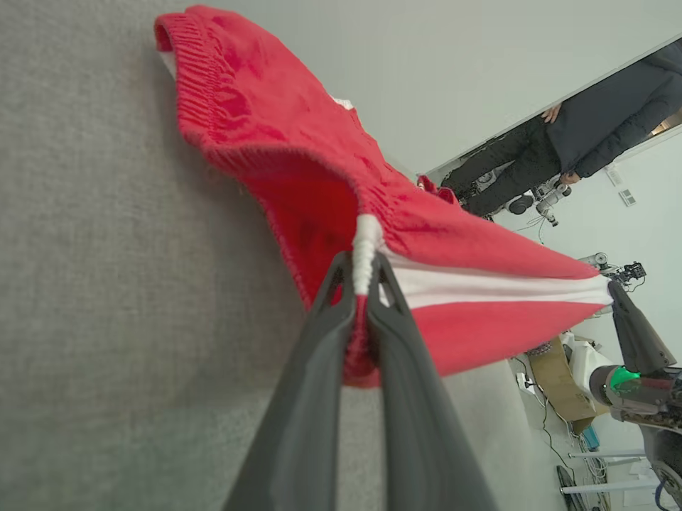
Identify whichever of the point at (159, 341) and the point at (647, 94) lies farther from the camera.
The farther one is the point at (647, 94).

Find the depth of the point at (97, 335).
About 103 mm from the camera.

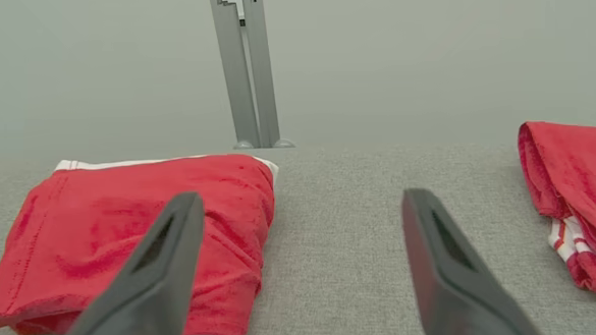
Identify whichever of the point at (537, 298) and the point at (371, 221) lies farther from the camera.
The farther one is the point at (371, 221).

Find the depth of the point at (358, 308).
About 290 mm from the camera.

